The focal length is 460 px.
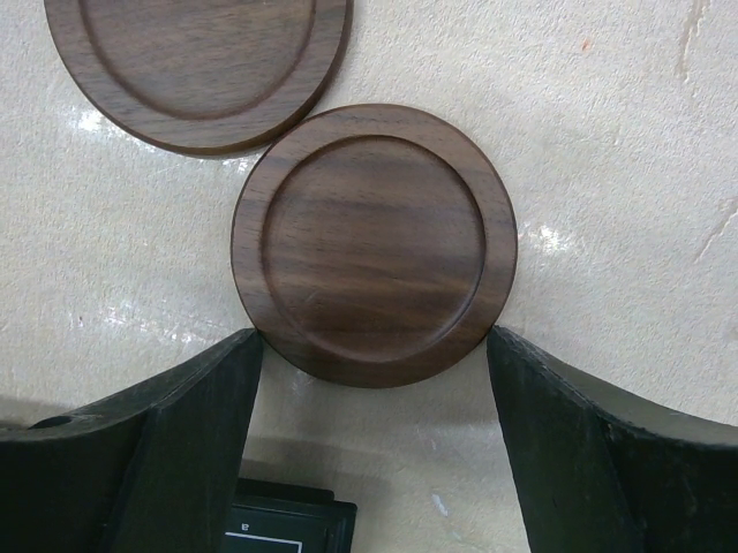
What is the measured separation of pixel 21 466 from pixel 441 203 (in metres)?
0.118

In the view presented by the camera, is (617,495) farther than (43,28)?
No

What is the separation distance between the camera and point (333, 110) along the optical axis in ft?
0.451

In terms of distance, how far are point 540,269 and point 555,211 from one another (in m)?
0.019

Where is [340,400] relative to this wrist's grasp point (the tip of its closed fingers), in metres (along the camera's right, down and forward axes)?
(-0.011, 0.022, 0.006)

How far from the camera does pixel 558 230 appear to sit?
147 mm

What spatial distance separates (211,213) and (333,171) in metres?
0.043

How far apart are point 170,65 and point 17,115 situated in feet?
0.177

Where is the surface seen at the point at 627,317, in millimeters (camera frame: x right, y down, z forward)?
(84, 11, 151)

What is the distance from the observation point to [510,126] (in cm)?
14.2

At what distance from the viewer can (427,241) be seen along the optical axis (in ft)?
0.468

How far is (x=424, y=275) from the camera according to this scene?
0.473 ft

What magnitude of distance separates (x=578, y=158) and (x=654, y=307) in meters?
0.056

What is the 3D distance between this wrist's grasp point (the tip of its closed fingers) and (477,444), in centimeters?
5.3

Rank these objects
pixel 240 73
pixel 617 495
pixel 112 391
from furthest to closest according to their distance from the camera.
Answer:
pixel 112 391, pixel 240 73, pixel 617 495

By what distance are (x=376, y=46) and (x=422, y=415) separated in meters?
0.121

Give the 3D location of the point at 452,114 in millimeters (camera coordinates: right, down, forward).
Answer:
(23, -53, 142)

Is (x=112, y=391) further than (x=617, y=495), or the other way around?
(x=112, y=391)

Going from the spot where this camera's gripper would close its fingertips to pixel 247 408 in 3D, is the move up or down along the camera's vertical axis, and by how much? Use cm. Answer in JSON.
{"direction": "down", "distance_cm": 1.8}

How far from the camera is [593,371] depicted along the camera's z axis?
15.4cm

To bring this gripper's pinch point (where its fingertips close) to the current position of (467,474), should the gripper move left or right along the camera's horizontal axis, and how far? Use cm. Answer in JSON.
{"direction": "right", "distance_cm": 3.3}

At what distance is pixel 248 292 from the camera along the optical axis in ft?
0.471

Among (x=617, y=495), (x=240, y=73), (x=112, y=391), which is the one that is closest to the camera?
(x=617, y=495)

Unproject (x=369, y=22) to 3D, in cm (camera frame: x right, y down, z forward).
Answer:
(-0.3, -8.0, 13.8)

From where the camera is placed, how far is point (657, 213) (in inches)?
5.75

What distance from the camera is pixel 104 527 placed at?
0.067m

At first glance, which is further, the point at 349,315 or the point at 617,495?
the point at 349,315
